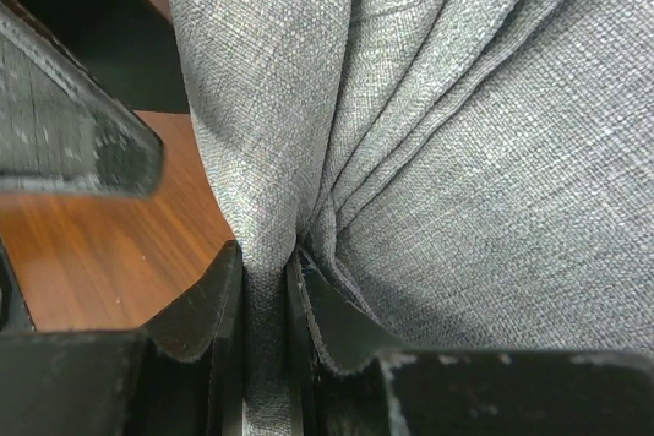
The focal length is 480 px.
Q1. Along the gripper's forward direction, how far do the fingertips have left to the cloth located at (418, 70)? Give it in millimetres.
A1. 10 millimetres

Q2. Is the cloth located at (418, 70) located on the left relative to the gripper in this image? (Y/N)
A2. N

